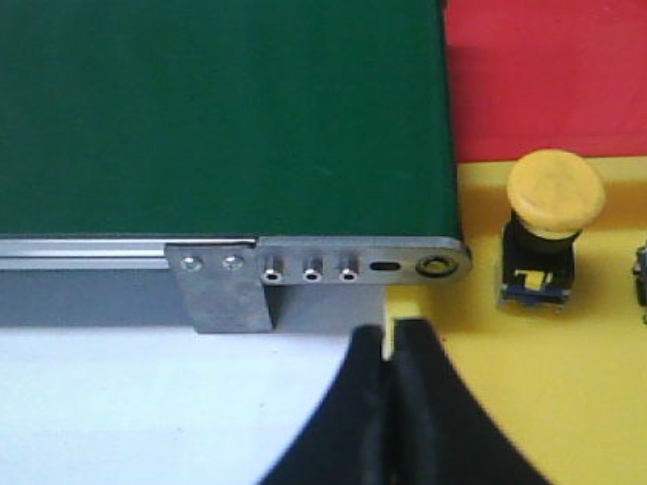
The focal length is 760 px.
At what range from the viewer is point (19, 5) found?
35.9 centimetres

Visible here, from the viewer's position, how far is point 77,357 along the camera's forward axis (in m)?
0.341

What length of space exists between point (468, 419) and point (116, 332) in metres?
0.283

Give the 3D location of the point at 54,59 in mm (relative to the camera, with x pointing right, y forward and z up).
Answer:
(-117, 340, 80)

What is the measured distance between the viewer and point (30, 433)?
1.065 feet

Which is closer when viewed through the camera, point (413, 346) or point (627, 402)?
point (413, 346)

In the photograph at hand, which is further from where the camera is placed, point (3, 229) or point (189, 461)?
point (189, 461)

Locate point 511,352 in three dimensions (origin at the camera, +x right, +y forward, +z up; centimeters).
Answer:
(8.1, 32.7, -4.7)

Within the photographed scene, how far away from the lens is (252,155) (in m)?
0.306

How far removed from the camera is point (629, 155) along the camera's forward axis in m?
0.349

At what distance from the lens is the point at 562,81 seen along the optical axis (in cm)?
41.3

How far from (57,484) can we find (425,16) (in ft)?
0.818

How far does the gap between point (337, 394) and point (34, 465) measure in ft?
0.855

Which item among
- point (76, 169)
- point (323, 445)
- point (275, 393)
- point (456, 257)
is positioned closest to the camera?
point (323, 445)

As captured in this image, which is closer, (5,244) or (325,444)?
(325,444)

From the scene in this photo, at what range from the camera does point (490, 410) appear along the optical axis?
315 mm

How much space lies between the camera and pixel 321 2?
35.4cm

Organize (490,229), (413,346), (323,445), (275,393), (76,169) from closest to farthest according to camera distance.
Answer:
(323,445) < (413,346) < (76,169) < (275,393) < (490,229)

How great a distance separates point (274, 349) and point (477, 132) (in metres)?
0.157

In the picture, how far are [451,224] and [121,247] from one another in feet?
0.405

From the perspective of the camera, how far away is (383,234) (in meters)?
0.282

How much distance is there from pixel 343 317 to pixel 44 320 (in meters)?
0.131

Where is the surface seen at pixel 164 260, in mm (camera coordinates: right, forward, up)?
(-60, 296, -6)
